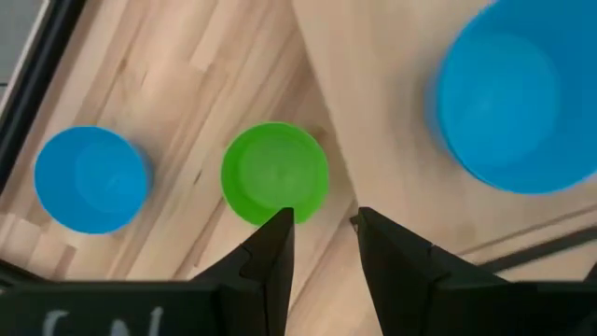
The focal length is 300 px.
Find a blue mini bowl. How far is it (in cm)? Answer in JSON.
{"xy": [90, 177], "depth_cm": 33.7}
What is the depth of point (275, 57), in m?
0.35
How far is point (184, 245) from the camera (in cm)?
37.2
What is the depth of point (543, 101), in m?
0.21
